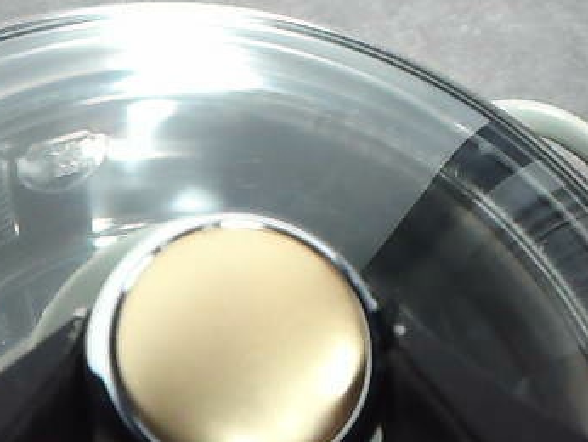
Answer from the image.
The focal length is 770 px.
What is the distance between the camera and the point at column 373, row 281 in cm?
25.1 centimeters
So how far away from us is the point at column 116, row 182 in this picture in cm?
22.6 centimeters
What's the distance from my viewpoint to the point at column 145, row 50 in cm?
21.4 centimeters
what depth is the point at column 19, row 218 at
Use cm.
21.8 centimeters
From the camera, how far is the point at column 38, row 160 in cm?
21.2 centimeters
How far is the point at column 174, row 34 located from the point at column 373, row 281 in cm?
10.0 centimeters
